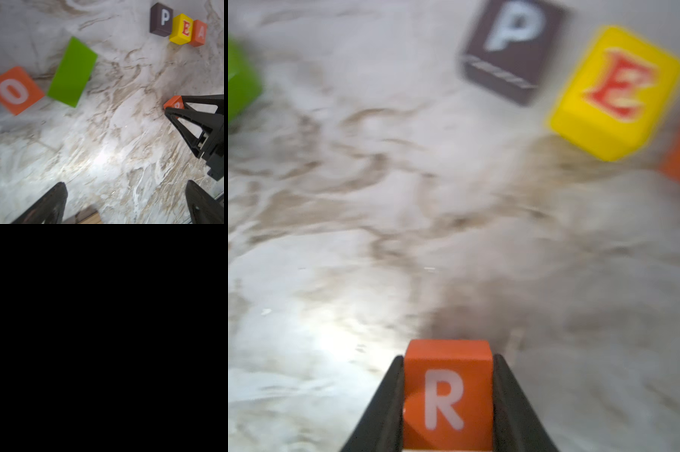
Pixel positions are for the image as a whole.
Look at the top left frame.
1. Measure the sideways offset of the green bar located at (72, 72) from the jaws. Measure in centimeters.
Left by 5.3cm.
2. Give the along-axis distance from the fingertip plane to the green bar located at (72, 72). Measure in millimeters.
Approximately 68mm.
